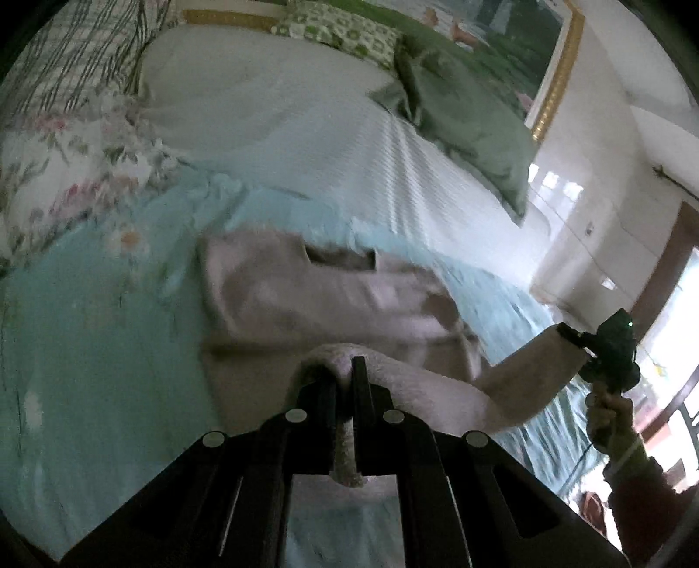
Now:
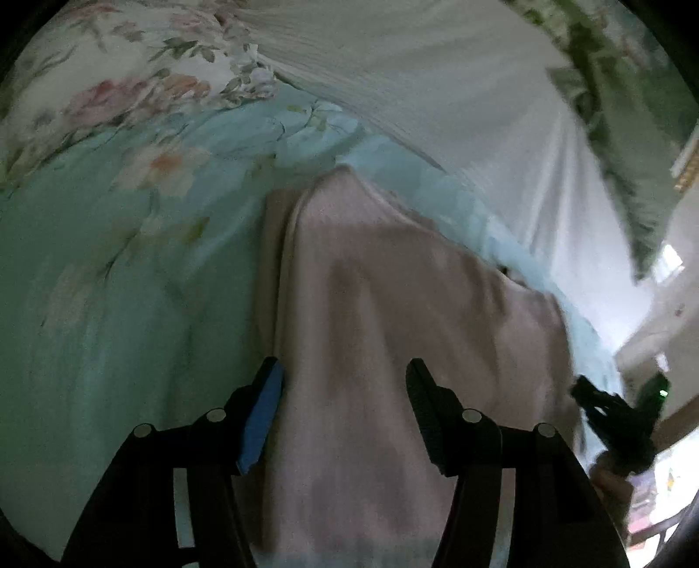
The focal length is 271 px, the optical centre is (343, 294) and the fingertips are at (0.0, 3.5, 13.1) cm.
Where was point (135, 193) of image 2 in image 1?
[120, 260]
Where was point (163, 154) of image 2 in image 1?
[126, 234]
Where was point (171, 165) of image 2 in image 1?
[134, 240]
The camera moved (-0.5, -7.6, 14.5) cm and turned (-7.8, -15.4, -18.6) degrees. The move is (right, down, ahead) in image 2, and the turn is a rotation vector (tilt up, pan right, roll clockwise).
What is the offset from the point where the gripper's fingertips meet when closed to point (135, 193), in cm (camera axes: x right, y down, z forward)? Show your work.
In image 1: (120, 260)
Lens distortion: too large to triangulate
Estimated depth ≈ 16.9 cm
Right of the camera ≈ -17.8 cm
Down from the camera ≈ -8.6 cm
Offset = (right, down, depth) - fingertips = (-17.8, -8.6, 16.9) - (0.0, 3.5, 13.1) = (-17.8, -12.1, 3.8) cm
Between the fingers? no
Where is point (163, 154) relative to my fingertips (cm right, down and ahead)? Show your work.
In image 1: (126, 234)
Lens distortion: too large to triangulate
Estimated depth ≈ 20.2 cm
Right of the camera ≈ -18.2 cm
Down from the camera ≈ -14.2 cm
Offset = (right, down, depth) - fingertips = (-18.2, -14.2, 20.2) - (0.0, 3.5, 13.1) = (-18.2, -17.7, 7.1) cm
Between the fingers? no
